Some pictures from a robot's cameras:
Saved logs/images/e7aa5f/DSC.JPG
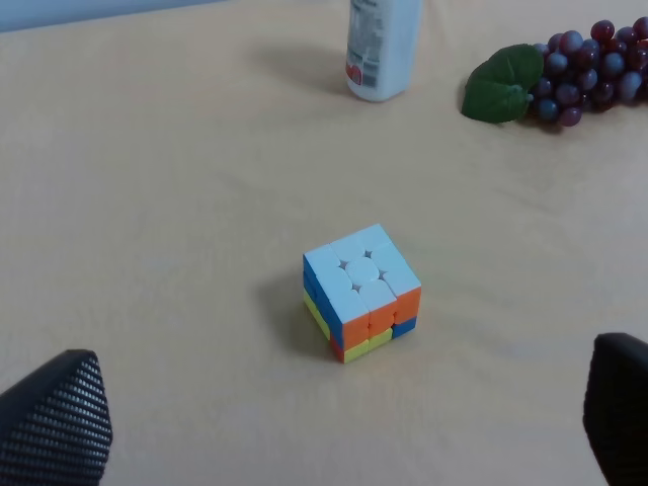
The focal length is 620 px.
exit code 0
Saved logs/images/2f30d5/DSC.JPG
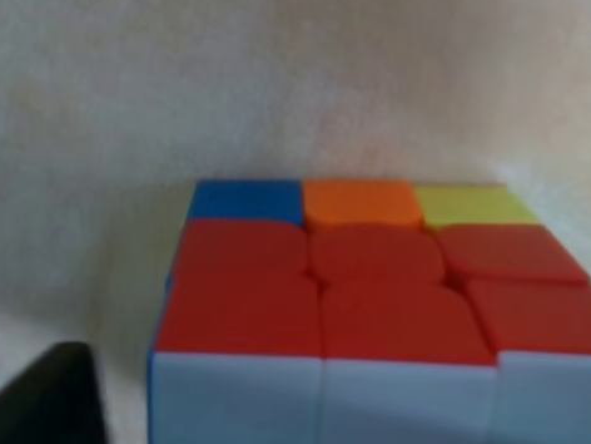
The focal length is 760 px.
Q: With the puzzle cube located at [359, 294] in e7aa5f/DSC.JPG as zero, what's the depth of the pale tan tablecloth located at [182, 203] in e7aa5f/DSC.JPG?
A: 4.2 inches.
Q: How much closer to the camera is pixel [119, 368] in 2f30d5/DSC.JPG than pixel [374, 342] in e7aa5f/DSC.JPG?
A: 9.6 inches.
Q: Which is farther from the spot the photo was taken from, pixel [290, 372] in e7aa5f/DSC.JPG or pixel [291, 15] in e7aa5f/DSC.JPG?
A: Pixel [291, 15] in e7aa5f/DSC.JPG.
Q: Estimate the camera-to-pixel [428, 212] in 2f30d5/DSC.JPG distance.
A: 4.6 inches.
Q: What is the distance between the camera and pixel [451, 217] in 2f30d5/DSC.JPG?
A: 4.5 inches.
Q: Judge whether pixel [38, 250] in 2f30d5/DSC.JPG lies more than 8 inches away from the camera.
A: No.
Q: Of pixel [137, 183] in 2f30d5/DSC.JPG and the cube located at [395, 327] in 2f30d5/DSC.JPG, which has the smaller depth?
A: The cube located at [395, 327] in 2f30d5/DSC.JPG.
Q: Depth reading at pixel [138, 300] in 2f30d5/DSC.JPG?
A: 5.3 inches.
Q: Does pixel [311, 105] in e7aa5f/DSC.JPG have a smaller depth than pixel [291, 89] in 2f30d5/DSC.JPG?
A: No.
